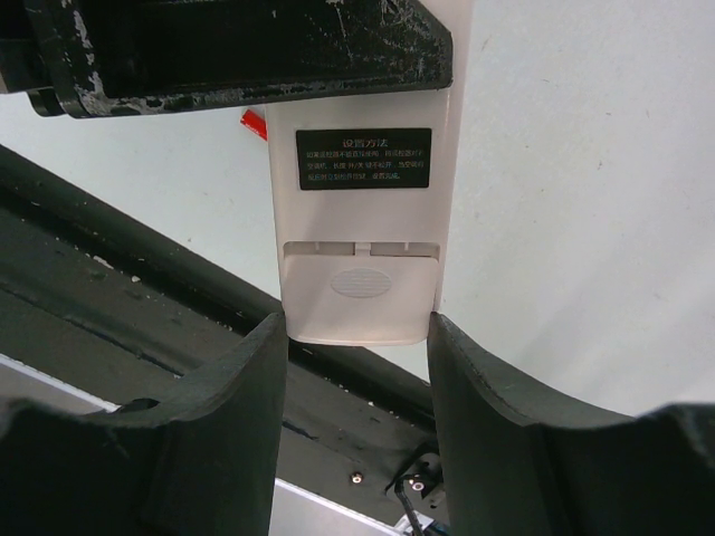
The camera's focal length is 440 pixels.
1. The black label, length end to end? (in millimeters) Leave out the unit.
37
2. What would you say the width of the black label is? (in millimeters) Leave out the unit.
16
